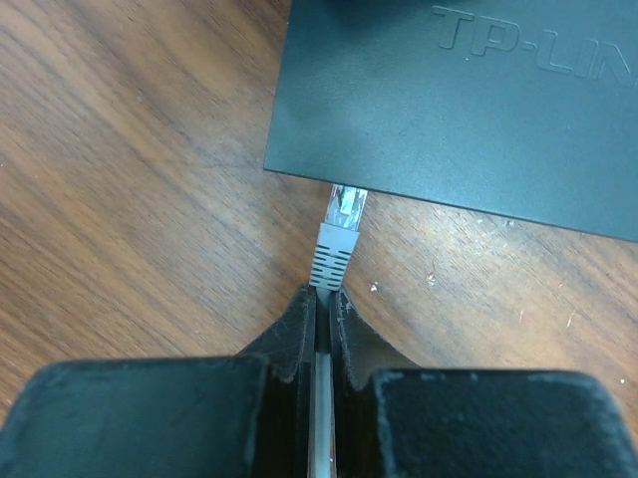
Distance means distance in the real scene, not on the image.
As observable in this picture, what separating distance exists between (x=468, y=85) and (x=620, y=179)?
5.6 cm

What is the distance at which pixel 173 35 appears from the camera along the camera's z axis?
0.444 feet

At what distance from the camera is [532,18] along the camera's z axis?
0.110 metres

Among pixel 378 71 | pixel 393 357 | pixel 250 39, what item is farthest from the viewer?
pixel 250 39

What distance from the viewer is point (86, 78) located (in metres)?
0.138

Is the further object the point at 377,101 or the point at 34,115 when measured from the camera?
the point at 34,115

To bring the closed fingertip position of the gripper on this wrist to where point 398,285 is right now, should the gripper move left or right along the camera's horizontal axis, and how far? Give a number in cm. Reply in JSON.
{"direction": "right", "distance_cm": 2.9}

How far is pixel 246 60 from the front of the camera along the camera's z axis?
137mm

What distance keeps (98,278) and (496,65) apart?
0.158 meters

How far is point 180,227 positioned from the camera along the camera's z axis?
0.148m

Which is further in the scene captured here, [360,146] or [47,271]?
[47,271]

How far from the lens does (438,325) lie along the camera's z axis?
0.507 ft

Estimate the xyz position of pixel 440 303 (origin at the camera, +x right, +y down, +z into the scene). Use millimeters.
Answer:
(44, 23, 153)

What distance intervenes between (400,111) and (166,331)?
0.120 m

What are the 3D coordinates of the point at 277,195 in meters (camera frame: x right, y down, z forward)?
(-0.018, -0.018, 0.145)

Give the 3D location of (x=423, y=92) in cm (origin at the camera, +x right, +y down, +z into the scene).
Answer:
(2.8, -4.4, 11.3)

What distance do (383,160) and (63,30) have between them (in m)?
0.121

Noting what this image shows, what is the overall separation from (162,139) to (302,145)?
0.061 meters

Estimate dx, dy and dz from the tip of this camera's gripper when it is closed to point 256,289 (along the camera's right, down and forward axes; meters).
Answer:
(-0.026, -0.001, 0.003)

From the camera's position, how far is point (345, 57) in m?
0.110

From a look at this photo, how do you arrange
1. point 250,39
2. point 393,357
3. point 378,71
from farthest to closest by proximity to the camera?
1. point 250,39
2. point 378,71
3. point 393,357

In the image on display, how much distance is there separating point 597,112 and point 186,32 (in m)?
0.135

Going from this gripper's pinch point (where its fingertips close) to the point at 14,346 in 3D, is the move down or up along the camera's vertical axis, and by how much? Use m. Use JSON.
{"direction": "down", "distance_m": 0.023}

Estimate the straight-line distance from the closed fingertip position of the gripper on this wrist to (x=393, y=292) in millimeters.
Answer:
27

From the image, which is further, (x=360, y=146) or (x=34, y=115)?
(x=34, y=115)

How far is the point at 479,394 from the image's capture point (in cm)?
3.3

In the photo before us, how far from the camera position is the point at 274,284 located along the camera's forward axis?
0.498ft
